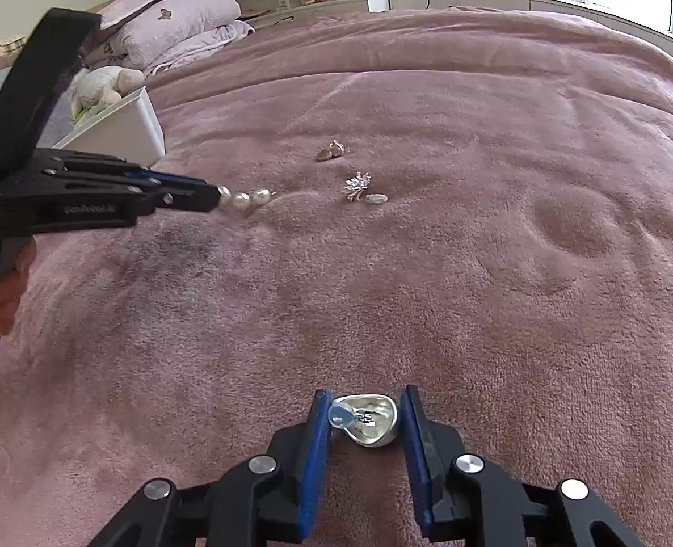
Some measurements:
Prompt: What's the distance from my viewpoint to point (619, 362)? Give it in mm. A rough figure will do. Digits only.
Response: 103

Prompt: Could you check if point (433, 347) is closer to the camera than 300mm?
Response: yes

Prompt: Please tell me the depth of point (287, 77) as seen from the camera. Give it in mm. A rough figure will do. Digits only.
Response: 474

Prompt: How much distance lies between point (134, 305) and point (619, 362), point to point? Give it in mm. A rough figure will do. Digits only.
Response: 261

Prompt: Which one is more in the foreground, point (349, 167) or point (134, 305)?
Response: point (134, 305)

